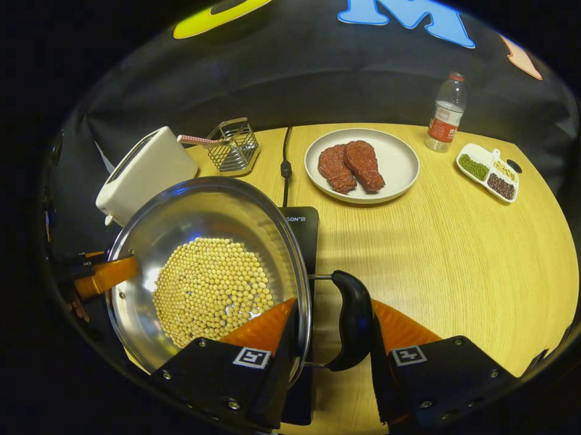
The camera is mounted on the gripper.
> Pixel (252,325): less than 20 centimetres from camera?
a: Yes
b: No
a
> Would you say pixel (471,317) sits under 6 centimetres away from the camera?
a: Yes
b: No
b
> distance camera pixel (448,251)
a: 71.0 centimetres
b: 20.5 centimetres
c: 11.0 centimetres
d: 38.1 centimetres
b
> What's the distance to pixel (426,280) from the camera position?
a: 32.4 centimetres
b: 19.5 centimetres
b
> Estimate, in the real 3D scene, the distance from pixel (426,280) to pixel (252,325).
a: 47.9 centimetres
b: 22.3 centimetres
b
